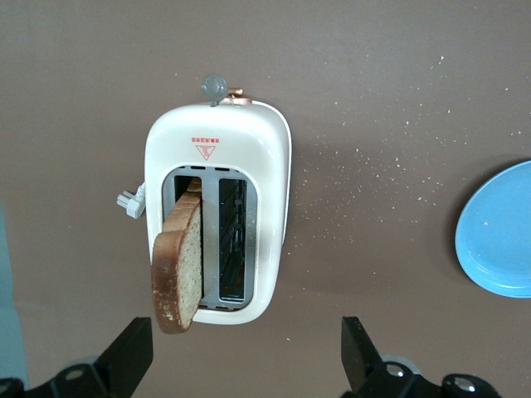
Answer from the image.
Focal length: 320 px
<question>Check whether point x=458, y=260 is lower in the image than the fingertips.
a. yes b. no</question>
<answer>b</answer>
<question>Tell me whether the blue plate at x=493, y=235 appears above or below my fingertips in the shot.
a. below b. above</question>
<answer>b</answer>
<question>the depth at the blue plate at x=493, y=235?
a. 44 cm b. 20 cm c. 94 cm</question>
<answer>a</answer>
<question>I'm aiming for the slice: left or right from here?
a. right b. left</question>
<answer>b</answer>
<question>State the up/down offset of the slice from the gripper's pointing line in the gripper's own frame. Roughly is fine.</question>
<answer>Up: 1 cm</answer>
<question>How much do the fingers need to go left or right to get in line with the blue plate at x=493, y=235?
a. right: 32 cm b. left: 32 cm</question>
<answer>a</answer>
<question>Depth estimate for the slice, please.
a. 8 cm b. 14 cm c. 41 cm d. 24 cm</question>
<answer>d</answer>
